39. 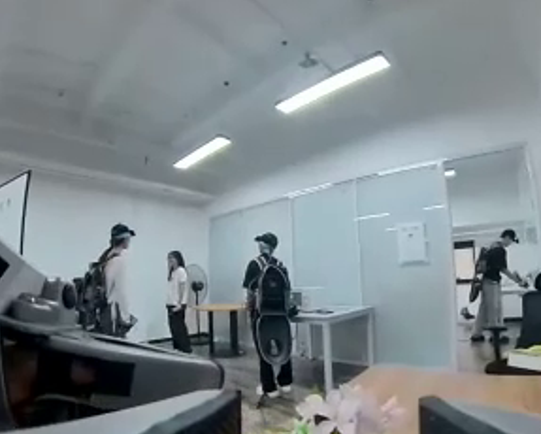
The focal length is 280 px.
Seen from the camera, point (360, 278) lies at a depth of 3.30 m.
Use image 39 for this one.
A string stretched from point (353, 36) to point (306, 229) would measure 2.51 m.
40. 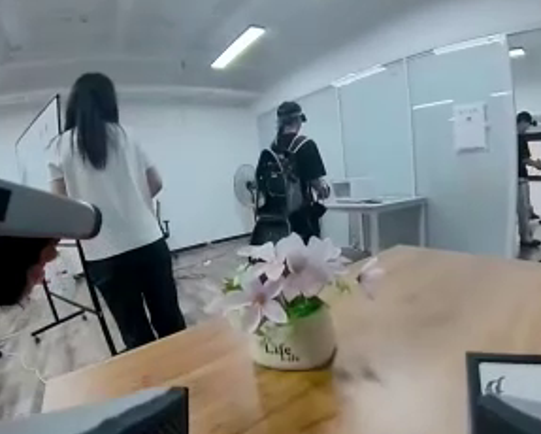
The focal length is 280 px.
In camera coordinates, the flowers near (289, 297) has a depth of 0.30 m.
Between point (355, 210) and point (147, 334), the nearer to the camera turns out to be point (147, 334).
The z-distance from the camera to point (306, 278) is 0.31 m.
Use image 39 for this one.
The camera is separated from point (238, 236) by 5.13 m.
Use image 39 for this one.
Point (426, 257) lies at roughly 2.77 m from the camera.
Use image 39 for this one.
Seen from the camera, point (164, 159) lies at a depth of 5.36 m.
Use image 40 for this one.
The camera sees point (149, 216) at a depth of 1.27 m.
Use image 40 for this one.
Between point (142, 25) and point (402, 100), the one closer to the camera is point (402, 100).
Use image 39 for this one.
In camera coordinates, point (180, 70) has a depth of 3.64 m.
